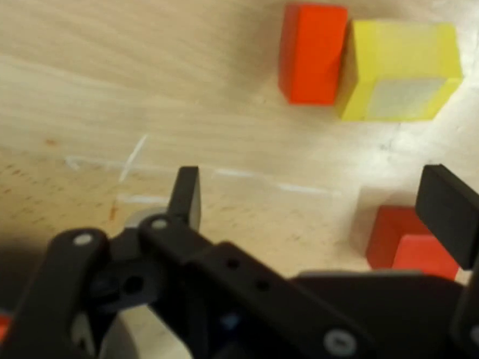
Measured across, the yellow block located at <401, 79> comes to 4.3 centimeters.
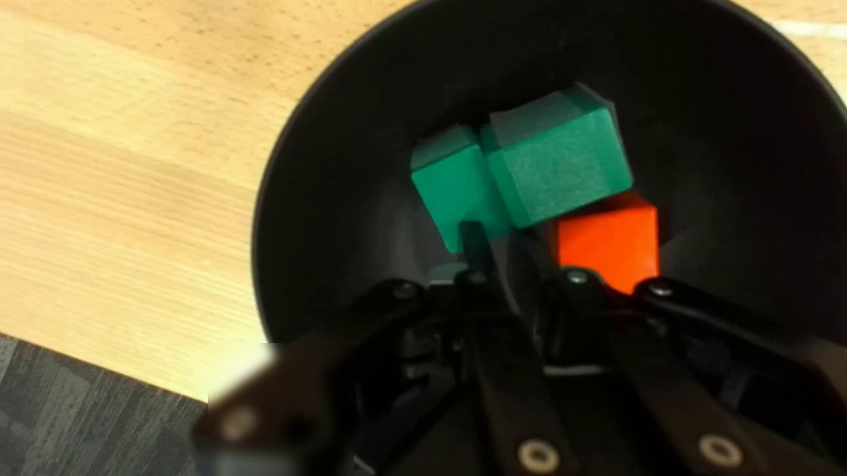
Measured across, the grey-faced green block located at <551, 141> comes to 3.9 centimeters.
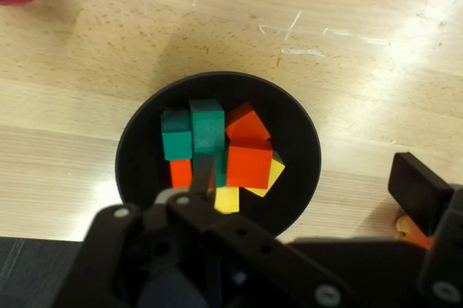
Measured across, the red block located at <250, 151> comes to 3.7 centimeters.
